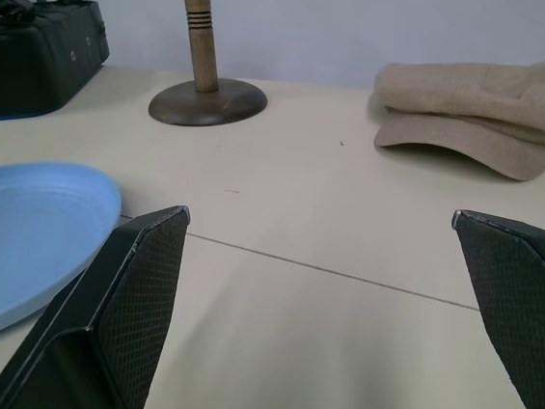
So is the plate located at [19, 224] further from the camera than 60cm, would you say? Return JSON.
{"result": false}
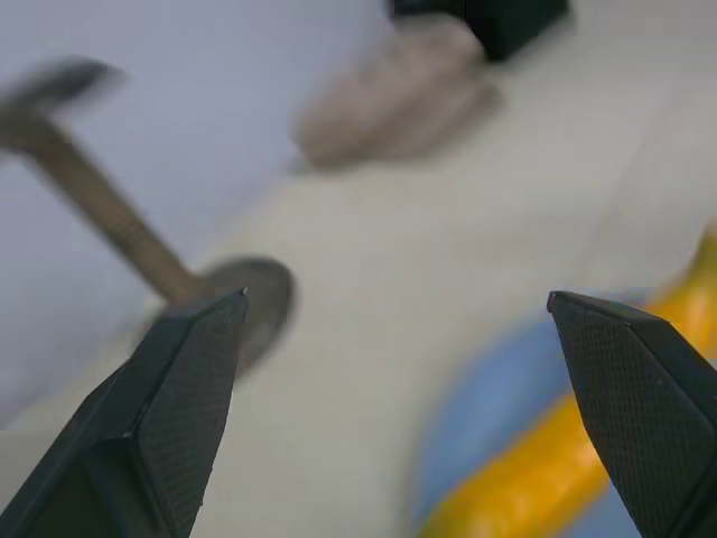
So is the banana located at [536, 483] further from the camera than 10cm, would you say? Return JSON.
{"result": true}
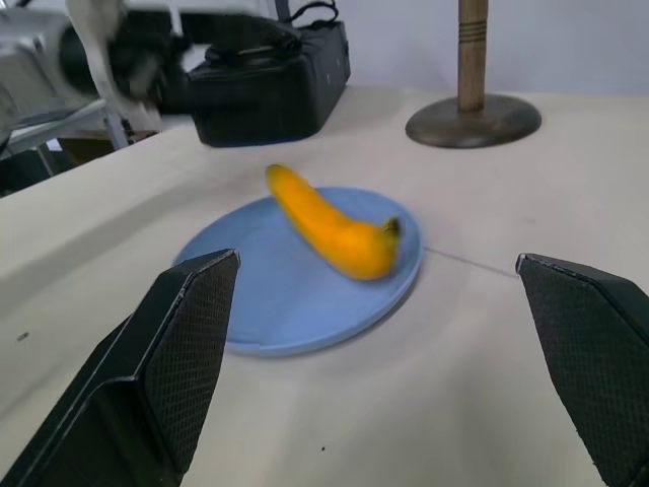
So is the spot at [171, 326] further from the camera than 20cm, would you say? Return JSON.
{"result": false}
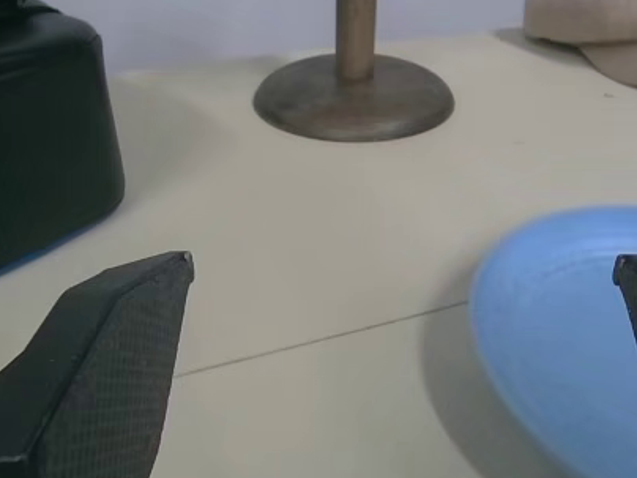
So is the spot at [546, 7] further from the camera than 30cm, would you say? Return JSON.
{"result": true}
